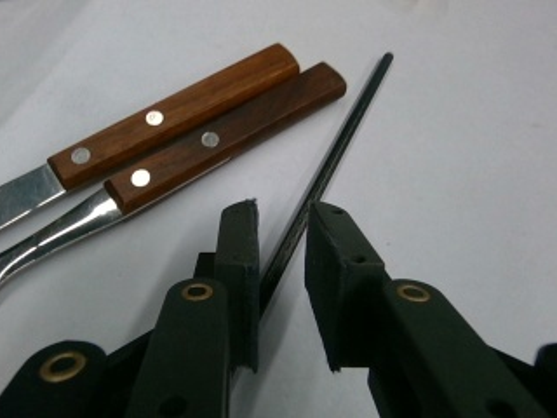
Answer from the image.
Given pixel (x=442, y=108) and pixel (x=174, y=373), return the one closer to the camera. pixel (x=174, y=373)
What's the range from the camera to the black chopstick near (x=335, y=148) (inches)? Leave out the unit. 5.7
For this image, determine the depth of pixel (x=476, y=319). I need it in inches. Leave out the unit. 5.0
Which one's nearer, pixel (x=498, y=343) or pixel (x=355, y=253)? pixel (x=355, y=253)
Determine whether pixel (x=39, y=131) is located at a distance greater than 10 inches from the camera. nope
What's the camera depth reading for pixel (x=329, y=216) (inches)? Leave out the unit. 3.6
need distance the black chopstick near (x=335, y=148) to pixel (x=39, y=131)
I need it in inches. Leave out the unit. 4.2
